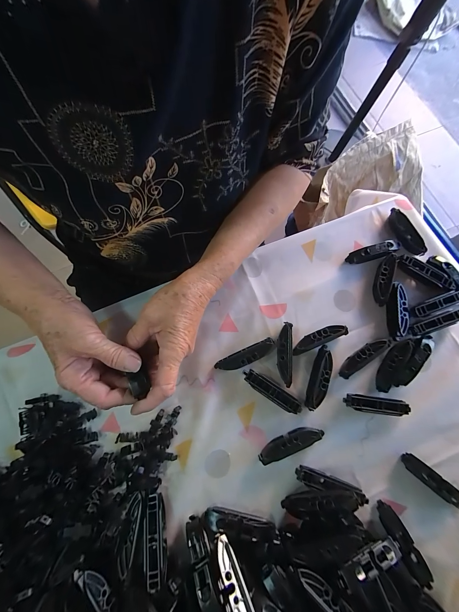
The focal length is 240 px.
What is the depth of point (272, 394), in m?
0.29
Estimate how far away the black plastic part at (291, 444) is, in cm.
28.5
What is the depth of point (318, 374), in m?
0.30
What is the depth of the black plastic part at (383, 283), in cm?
34.9
